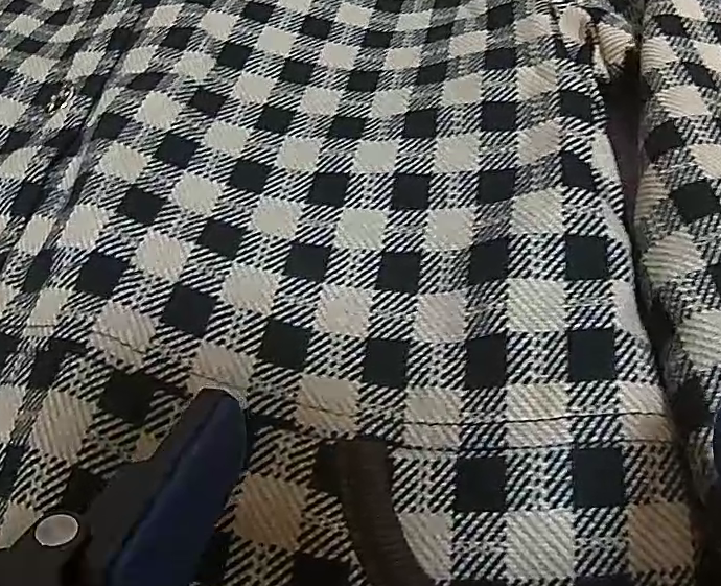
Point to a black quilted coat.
No black quilted coat in view
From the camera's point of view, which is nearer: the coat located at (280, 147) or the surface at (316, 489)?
surface at (316, 489)
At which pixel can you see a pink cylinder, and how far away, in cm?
Can't see any pink cylinder
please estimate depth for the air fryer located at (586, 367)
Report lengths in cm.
Air fryer not visible
